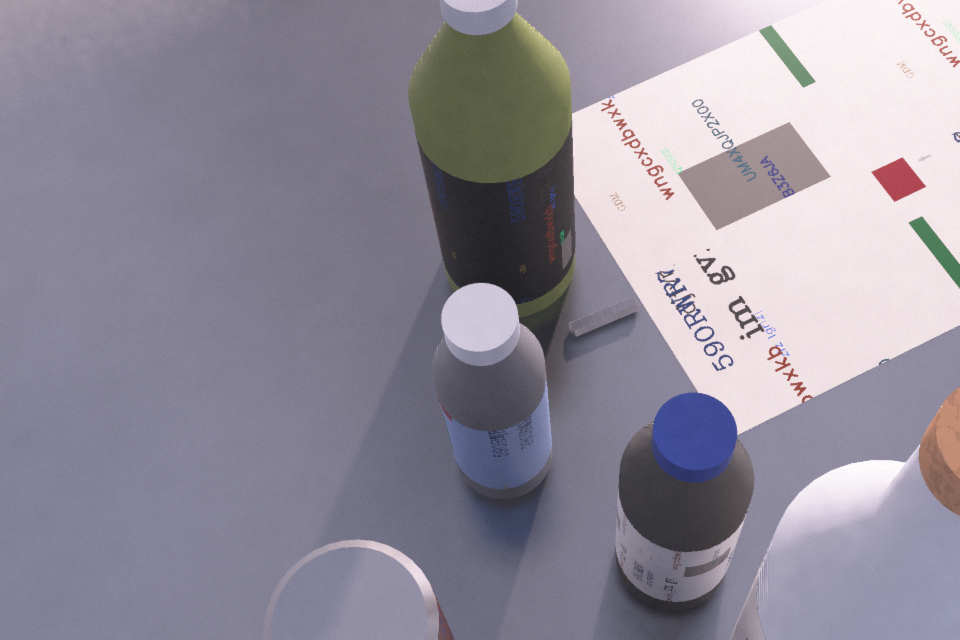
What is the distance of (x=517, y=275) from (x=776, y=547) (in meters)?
0.248

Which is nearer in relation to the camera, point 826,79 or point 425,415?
point 425,415

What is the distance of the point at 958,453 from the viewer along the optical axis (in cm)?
28.1

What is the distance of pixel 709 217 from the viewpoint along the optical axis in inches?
26.08

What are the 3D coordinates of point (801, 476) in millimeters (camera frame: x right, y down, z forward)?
(154, 75, 593)

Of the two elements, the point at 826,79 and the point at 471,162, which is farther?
the point at 826,79

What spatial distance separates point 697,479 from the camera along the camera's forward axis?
1.465ft

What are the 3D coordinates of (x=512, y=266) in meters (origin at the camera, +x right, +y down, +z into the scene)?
(0.016, -0.026, 0.597)

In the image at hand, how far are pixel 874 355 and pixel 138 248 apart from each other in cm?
39.5

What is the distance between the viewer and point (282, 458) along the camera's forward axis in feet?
2.032

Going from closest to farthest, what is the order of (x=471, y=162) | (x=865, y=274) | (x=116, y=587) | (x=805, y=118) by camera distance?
1. (x=471, y=162)
2. (x=116, y=587)
3. (x=865, y=274)
4. (x=805, y=118)

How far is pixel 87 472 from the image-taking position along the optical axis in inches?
24.59

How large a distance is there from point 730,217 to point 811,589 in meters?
0.326

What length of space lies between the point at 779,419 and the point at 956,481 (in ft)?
1.082

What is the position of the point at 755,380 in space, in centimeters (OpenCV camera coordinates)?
(13.7, 3.0, 61.7)

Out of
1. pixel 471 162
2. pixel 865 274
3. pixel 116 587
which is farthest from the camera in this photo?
pixel 865 274

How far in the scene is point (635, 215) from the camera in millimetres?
667

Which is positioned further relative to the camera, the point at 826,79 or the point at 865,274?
the point at 826,79

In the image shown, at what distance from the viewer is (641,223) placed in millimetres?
664

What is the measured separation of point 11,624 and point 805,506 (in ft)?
1.297

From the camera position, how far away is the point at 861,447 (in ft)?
1.960

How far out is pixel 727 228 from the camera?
659mm

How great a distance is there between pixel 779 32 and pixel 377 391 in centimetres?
31.4
